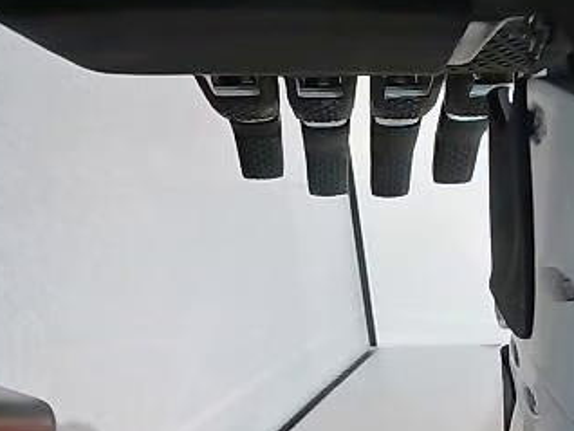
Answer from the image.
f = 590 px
* **less depth (the spot at (425, 325) vs the spot at (262, 386)):** the spot at (262, 386)
* **the spot at (118, 359) z distance from camera:** 87 centimeters
* **the spot at (71, 339) z-depth:** 81 centimeters
* **camera range to the spot at (46, 174):** 81 centimeters
* **camera-to-spot at (38, 186) distance:** 79 centimeters
* **the spot at (96, 92) camera depth:** 88 centimeters
